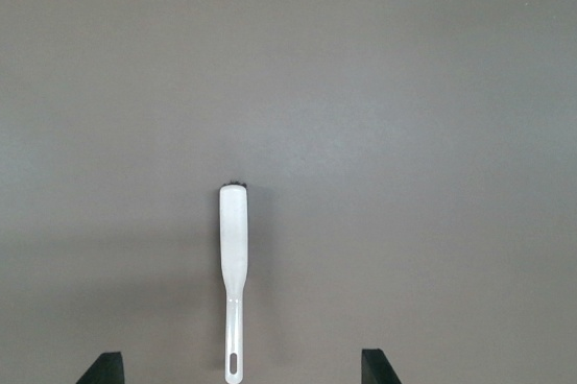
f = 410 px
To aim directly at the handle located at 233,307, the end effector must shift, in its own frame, down.
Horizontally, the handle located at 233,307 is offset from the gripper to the left.
